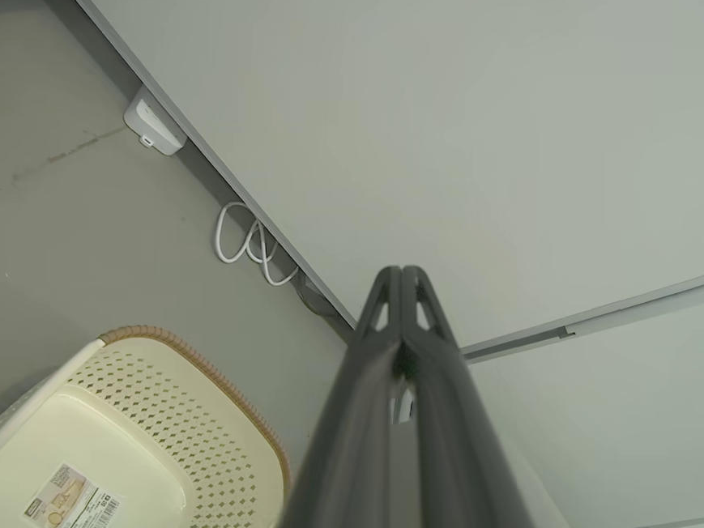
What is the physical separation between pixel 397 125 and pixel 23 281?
0.52 metres

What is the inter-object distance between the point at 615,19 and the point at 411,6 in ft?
0.91

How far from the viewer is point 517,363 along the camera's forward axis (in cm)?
90.8

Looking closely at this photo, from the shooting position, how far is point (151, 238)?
64.9 cm

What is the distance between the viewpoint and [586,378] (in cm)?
89.3

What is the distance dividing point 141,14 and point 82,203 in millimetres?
288

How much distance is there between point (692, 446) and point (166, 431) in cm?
130.1

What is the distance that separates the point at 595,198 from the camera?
620 millimetres

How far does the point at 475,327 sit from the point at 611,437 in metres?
0.59

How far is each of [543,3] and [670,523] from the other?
1746 millimetres

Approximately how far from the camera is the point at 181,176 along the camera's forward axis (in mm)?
747

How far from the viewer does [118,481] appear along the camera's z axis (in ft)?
1.59

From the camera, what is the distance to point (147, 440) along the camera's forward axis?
521 mm

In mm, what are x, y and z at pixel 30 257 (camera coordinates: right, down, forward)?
(-374, -8, 504)

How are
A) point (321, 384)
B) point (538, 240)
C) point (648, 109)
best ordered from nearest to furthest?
point (648, 109) → point (538, 240) → point (321, 384)

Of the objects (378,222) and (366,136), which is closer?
(366,136)

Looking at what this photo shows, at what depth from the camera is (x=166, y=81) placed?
2.135ft

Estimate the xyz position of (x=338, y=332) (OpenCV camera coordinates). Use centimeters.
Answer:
(-3.2, 16.6, 98.0)

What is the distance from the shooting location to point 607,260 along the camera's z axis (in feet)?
2.26

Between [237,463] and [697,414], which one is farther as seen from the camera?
[697,414]

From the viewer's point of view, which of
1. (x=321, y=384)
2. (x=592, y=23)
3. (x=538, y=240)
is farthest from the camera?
(x=321, y=384)

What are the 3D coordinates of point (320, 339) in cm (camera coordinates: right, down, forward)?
(-6.9, 17.1, 91.7)

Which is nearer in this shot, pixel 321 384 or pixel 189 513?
pixel 189 513
